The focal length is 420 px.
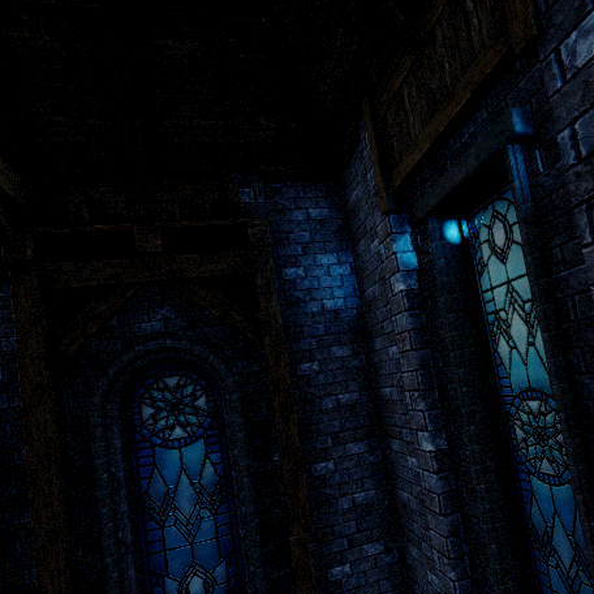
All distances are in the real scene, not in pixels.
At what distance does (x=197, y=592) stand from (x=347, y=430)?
10.1ft

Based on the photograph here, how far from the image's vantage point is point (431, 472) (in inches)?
179

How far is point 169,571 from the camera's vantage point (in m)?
5.72

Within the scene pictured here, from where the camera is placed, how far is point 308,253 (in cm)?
673

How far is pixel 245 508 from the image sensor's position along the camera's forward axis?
553 cm

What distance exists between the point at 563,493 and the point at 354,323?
3829 millimetres

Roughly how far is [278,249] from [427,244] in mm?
2599

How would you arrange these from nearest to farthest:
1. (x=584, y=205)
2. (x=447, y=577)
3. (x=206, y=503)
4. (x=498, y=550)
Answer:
(x=584, y=205)
(x=498, y=550)
(x=447, y=577)
(x=206, y=503)

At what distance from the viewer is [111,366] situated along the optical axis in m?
5.67

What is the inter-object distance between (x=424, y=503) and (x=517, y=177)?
13.2 ft

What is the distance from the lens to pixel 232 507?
603 centimetres

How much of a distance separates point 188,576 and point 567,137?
6710 millimetres

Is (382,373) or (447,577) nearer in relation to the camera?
(447,577)

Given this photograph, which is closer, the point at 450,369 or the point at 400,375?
the point at 450,369

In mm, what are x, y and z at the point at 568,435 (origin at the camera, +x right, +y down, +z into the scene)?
(1979, 1007, 2743)

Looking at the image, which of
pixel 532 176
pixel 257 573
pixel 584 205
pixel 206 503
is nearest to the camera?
pixel 584 205

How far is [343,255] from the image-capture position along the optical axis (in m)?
6.82

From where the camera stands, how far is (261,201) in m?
6.74

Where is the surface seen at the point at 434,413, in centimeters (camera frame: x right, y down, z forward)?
(164, 138, 467)

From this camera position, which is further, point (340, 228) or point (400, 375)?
point (340, 228)

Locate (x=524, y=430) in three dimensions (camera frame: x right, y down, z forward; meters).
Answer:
(2.19, 1.28, 3.68)

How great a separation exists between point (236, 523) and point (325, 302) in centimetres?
356

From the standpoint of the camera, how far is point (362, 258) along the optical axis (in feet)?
21.0
